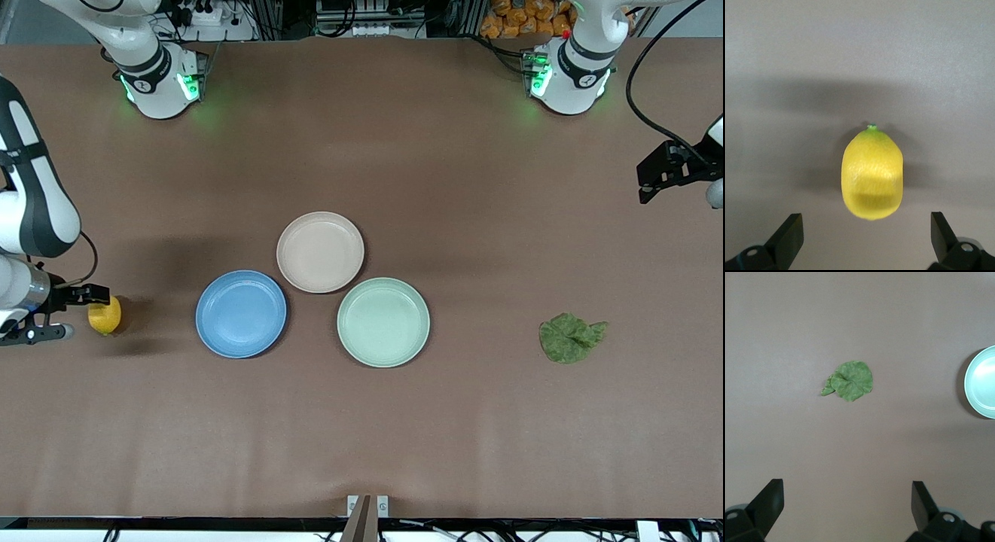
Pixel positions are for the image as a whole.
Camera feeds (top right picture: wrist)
How much do I need to move up or down, in my own frame, to center the gripper on the yellow lemon at (x=872, y=174) (cm)? No need to be exact. Answer in JSON. Use signs: + is up.
Answer:
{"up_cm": 3}
